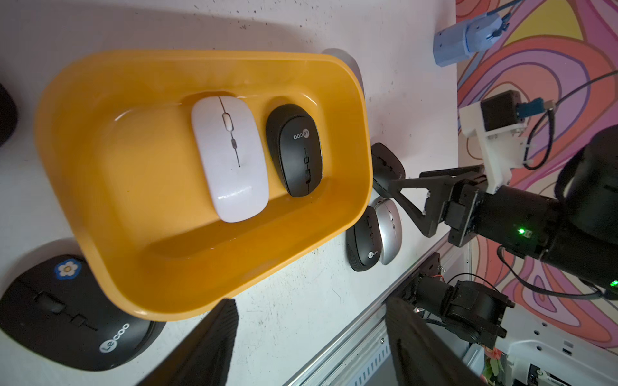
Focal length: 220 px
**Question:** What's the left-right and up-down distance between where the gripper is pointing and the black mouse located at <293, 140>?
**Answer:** 17 millimetres to the left / 30 millimetres up

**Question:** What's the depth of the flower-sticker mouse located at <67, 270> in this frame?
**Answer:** 148 millimetres

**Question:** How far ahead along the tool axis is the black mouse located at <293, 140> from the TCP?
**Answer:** 160 millimetres

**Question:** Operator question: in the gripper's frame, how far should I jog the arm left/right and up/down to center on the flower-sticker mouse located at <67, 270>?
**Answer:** 166 millimetres to the left / 24 millimetres down

